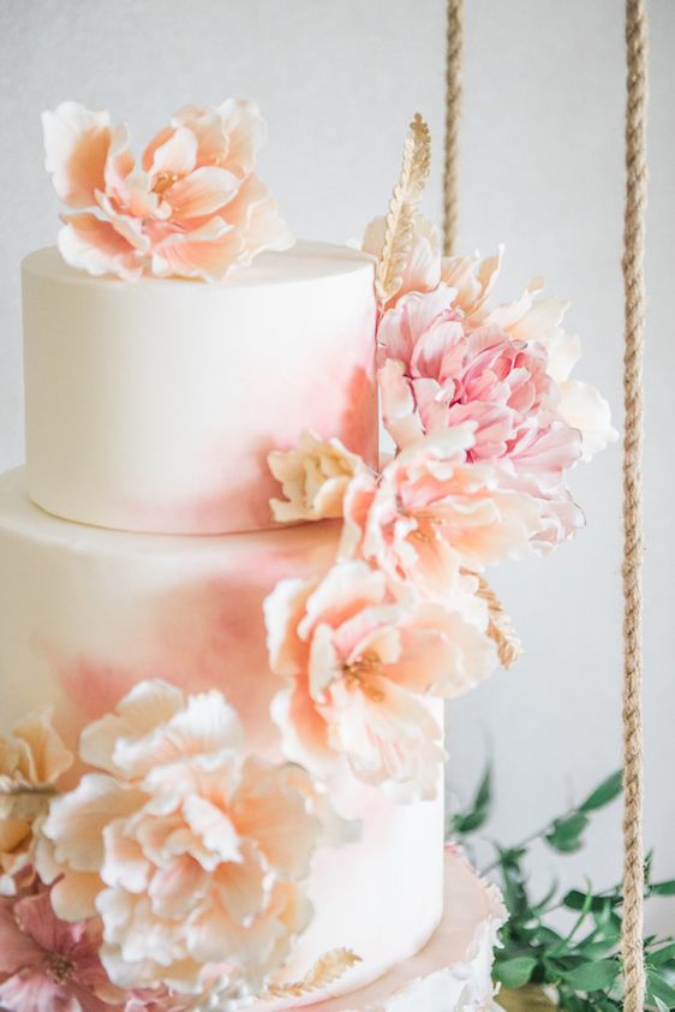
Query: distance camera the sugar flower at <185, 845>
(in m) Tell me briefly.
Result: About 0.784 meters.
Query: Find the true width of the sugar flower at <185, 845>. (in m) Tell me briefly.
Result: Best guess: 0.111 meters.
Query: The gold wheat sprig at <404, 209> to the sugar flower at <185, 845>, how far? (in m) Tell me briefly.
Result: Around 0.304 meters.
